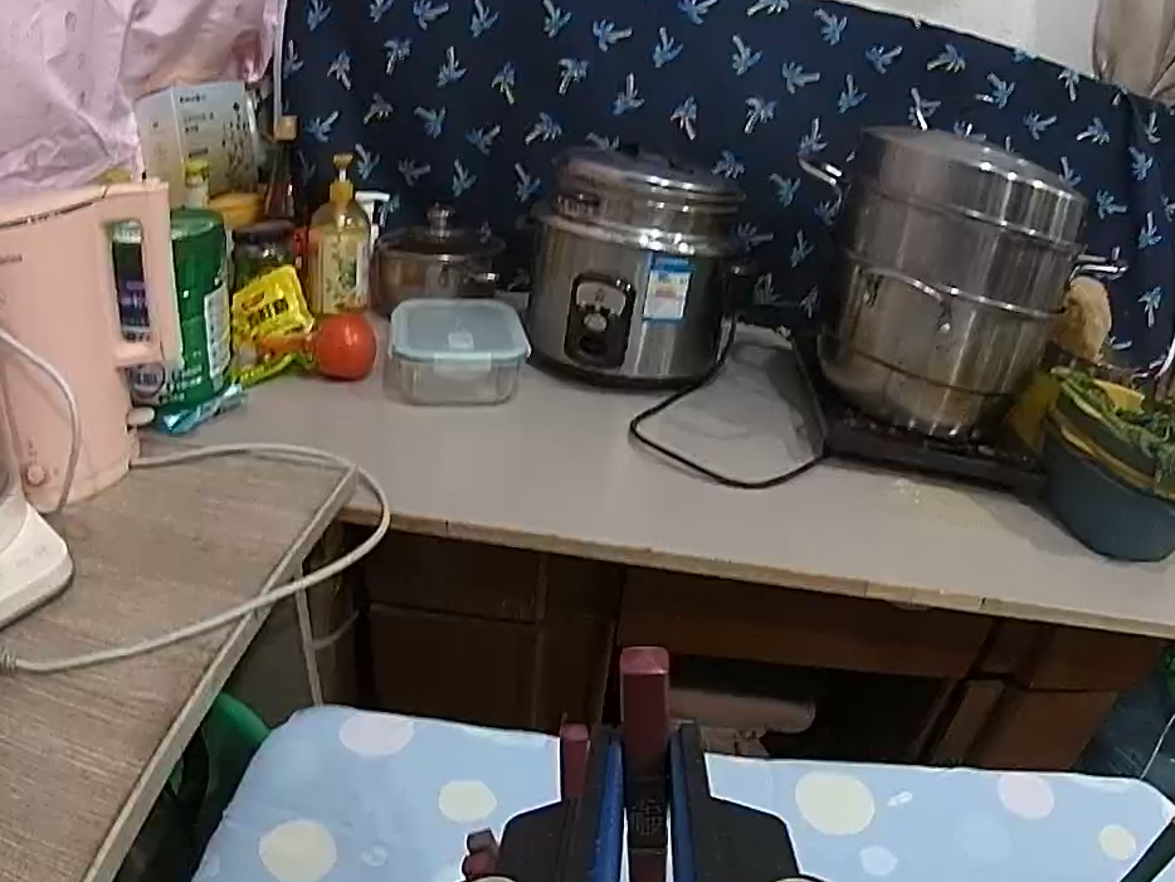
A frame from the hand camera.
**Question:** If the robot finishes with the shiny metal rice cooker and moves on to the red tomato at 345,344, is its sideways motion in the image to the right or left?
**Answer:** left

**Question:** If a robot asked for the rightmost of the shiny metal rice cooker and the red tomato at 345,344 picked the shiny metal rice cooker, did it make a mistake?
**Answer:** no

**Question:** In a depth map coloured red for near and blue for far, would the shiny metal rice cooker be bluer than the pink kettle?
**Answer:** yes

**Question:** If this photo were printed as a transparency, would the tall steel steamer pot at 954,282 appear on the right or left when viewed face-down?
**Answer:** left

